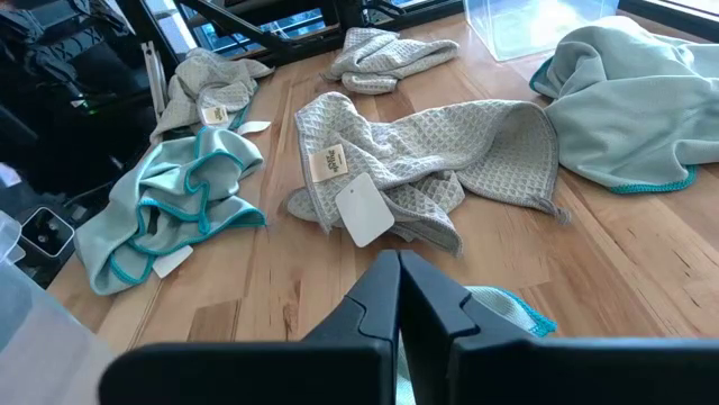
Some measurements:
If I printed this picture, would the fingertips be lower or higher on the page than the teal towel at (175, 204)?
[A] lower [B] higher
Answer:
[A]
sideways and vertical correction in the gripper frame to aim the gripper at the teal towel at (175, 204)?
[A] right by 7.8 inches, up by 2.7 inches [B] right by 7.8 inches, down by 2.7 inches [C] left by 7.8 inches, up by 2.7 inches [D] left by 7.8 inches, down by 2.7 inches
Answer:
[D]
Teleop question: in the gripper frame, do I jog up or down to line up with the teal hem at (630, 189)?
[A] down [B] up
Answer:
[A]
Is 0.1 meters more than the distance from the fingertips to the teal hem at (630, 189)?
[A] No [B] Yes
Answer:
[A]
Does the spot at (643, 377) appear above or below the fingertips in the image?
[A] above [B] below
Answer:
[B]
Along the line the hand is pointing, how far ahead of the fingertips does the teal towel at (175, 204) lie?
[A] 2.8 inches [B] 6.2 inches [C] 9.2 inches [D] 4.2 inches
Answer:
[C]
